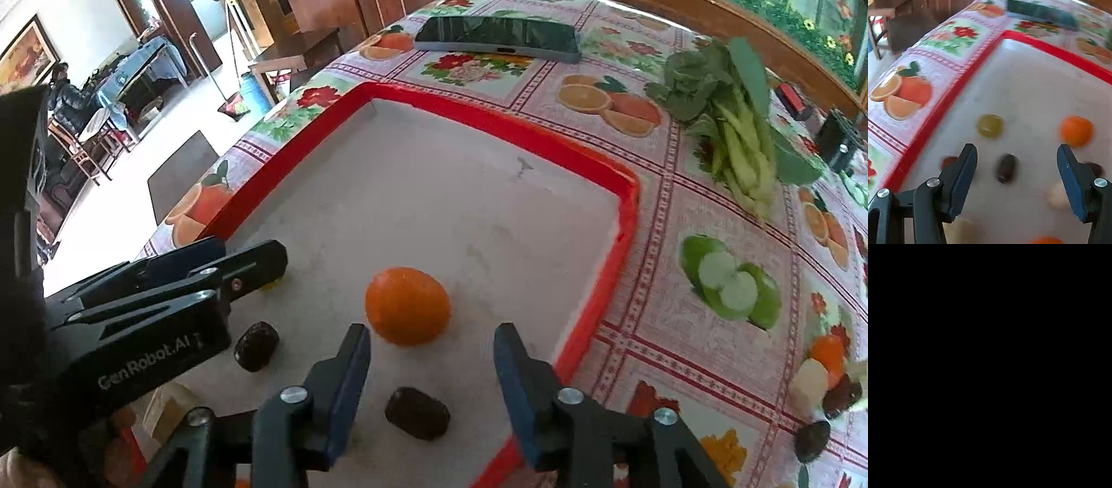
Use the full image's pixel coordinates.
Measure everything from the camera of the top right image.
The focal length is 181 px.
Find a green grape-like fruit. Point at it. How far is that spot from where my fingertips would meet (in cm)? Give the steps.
Where the fingertips would meet: at (1017, 147), depth ≈ 13.1 cm
Green grape-like fruit: at (989, 126), depth ≈ 16.9 cm
Forward = object depth - fingertip depth = 16.9 - 13.1 = 3.8 cm
Right of the fingertips ≈ -2.6 cm
Down from the fingertips ≈ -1.1 cm
Straight-line distance = √(forward² + right² + down²) = √(3.8² + (-2.6)² + (-1.1)²) = 4.7 cm
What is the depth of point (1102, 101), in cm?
24.0
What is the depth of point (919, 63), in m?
0.209
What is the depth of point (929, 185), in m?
0.070
